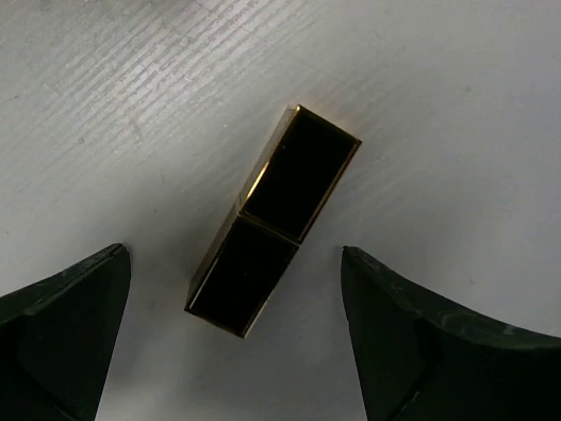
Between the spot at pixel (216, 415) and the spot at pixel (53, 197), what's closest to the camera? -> The spot at pixel (53, 197)
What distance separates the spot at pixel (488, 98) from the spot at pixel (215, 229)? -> 10.6 cm
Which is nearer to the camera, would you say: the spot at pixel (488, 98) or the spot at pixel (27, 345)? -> The spot at pixel (27, 345)
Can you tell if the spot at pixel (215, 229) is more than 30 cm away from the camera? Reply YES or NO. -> NO
